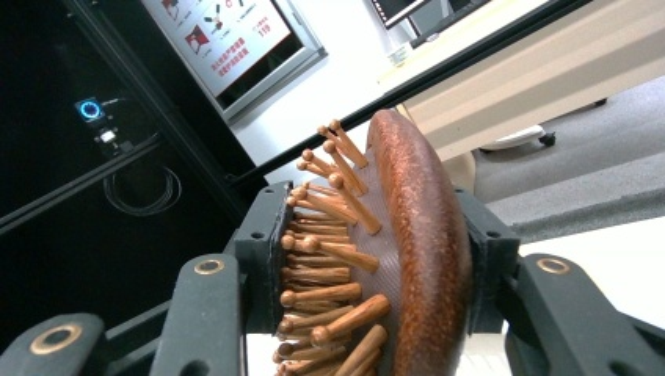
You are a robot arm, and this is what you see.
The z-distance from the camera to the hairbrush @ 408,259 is 6.6 centimetres.
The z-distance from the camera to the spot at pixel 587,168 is 130.8 centimetres.
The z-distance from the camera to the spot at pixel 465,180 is 160.3 centimetres.
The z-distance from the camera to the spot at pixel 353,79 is 127.2 centimetres.
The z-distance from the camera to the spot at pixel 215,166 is 140.7 centimetres.
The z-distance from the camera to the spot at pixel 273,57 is 134.3 centimetres.
